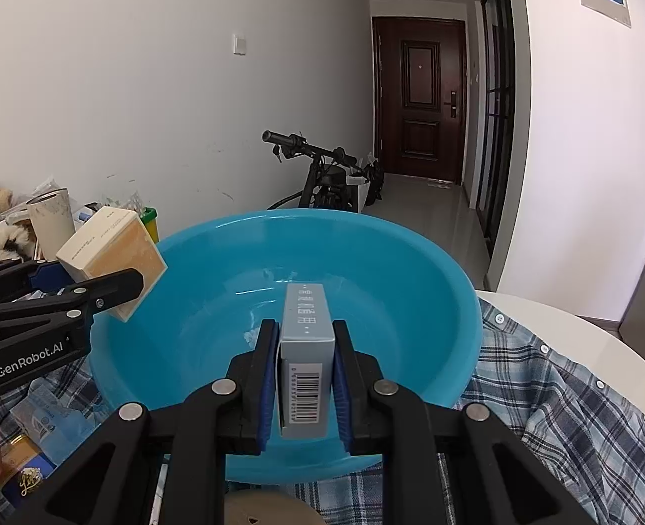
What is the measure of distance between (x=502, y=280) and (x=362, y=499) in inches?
59.78

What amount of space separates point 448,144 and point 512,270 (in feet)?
8.983

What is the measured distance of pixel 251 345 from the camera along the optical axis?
1.055ft

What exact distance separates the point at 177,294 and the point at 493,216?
244.5 centimetres

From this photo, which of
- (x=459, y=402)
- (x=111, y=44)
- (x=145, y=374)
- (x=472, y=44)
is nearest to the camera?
(x=145, y=374)

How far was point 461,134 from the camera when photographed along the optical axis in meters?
3.387

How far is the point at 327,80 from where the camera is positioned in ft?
6.692

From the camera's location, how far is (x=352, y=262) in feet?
1.261

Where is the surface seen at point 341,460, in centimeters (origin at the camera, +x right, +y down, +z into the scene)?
(1.1, 9.8, 12.8)

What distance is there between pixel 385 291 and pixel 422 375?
0.133 m

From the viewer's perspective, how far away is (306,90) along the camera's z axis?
1.755 metres

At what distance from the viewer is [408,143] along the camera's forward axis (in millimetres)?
3700

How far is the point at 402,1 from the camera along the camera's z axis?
9.011ft

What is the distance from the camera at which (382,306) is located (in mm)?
345

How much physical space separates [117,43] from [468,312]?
1013 mm

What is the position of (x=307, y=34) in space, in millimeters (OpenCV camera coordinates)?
(-66, -1485, 1599)

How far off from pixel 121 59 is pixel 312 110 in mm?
1473

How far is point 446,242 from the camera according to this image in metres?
2.257

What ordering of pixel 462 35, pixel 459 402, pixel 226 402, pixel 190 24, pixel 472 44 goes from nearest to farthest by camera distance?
pixel 226 402, pixel 459 402, pixel 190 24, pixel 472 44, pixel 462 35

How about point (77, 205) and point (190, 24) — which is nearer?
point (77, 205)

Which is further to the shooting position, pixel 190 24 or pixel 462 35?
pixel 462 35

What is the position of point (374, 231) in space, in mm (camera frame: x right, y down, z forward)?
(63, -36, 365)

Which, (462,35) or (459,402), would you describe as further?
(462,35)
